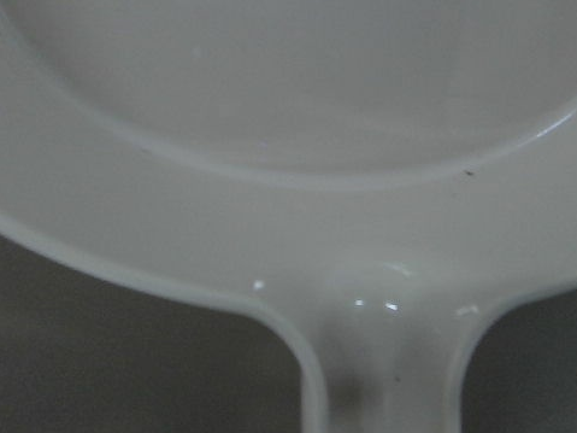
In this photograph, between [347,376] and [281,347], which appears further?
[281,347]

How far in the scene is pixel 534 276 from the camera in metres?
0.140

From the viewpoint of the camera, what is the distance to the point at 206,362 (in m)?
0.213

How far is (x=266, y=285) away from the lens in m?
0.137

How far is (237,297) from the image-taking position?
13.2 centimetres

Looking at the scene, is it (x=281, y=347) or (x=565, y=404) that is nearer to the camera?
(x=281, y=347)

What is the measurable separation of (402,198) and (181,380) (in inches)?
4.32

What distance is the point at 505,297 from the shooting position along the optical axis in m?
0.140

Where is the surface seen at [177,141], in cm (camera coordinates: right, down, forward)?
(-3.4, -2.3, 17.5)

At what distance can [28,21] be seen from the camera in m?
0.166

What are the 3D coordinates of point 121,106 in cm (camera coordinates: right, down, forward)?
(-5.0, -3.3, 17.2)

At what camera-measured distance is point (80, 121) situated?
16.6 cm

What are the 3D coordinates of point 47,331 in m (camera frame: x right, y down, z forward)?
(-0.084, 0.040, 0.203)

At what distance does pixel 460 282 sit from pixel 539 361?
0.377 feet

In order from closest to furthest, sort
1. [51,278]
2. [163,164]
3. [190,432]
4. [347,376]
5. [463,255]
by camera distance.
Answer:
1. [347,376]
2. [463,255]
3. [163,164]
4. [51,278]
5. [190,432]

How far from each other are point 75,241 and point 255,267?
0.140 feet

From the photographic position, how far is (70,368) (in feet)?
0.681

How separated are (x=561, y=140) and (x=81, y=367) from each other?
0.182 m

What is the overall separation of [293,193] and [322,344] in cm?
5.5

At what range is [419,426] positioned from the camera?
126 millimetres

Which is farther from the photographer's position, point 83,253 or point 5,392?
point 5,392

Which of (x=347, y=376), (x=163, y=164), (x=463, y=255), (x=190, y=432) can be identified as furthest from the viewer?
(x=190, y=432)

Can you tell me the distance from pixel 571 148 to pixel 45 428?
206 millimetres
